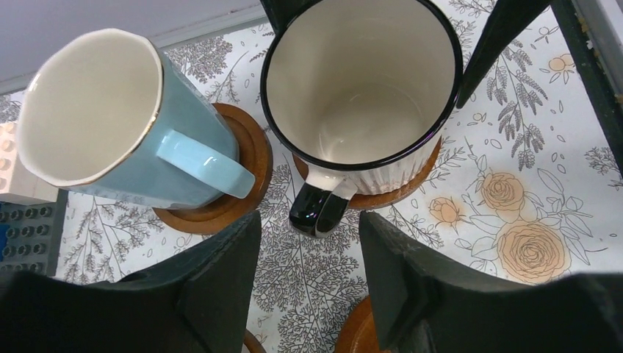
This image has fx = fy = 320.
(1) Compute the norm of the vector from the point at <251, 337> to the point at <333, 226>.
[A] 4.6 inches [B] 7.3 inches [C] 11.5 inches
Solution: [A]
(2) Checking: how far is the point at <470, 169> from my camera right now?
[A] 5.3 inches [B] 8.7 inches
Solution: [B]
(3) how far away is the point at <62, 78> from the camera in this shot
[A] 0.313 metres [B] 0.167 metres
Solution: [B]
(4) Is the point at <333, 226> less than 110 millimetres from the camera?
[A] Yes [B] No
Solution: [B]
